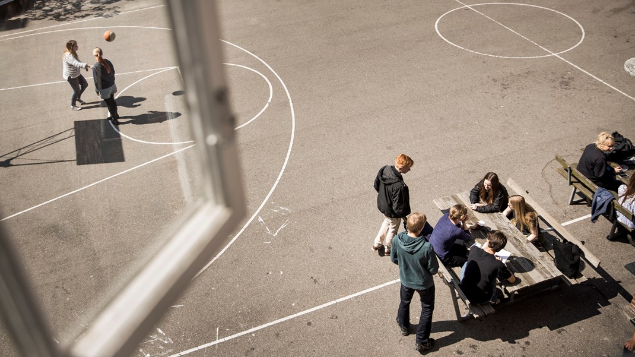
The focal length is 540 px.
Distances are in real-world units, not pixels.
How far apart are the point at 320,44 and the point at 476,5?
16.6 feet

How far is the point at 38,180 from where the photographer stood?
540cm

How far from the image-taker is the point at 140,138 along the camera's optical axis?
4082 millimetres

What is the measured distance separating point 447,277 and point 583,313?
198cm

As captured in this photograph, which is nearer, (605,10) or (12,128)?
(12,128)

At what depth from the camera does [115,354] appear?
1518 mm

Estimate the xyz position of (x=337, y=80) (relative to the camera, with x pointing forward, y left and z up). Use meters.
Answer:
(12.98, -0.49, 2.36)

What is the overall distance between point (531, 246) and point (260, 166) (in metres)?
5.12

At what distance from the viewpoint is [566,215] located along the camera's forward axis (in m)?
8.88

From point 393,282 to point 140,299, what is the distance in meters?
6.65

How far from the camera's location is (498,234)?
680 centimetres

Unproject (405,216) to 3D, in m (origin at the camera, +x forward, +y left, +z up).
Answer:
(7.79, -1.28, -0.55)

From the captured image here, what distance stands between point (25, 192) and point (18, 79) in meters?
1.70

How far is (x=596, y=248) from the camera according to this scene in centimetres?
824

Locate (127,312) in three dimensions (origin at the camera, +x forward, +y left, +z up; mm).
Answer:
(1587, 560, -394)

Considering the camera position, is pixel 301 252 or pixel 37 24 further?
pixel 301 252

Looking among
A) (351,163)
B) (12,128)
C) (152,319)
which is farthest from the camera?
(351,163)

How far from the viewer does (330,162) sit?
10336mm

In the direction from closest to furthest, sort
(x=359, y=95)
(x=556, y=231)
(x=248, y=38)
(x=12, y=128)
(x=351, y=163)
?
(x=12, y=128), (x=556, y=231), (x=351, y=163), (x=359, y=95), (x=248, y=38)

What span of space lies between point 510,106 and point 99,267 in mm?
10519

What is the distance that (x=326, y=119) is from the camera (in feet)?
38.1

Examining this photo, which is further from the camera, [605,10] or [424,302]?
[605,10]

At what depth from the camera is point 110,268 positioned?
2.31 metres
